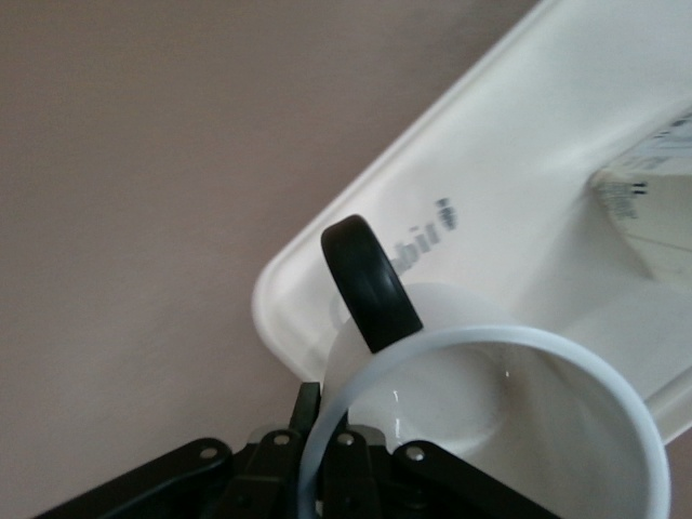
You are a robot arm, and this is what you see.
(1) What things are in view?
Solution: A white mug with a black handle, a white tray with grey lettering, a pale printed carton-like item, and a black gripper on a brownish surface.
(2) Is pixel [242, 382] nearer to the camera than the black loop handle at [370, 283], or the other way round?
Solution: the black loop handle at [370, 283]
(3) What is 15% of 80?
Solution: 12
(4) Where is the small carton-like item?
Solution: In the white tray
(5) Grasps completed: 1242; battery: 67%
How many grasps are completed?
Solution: 1242 grasps have been completed.
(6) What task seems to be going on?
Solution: Moving a mug with a gripper
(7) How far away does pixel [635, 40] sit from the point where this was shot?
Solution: 19.8 cm
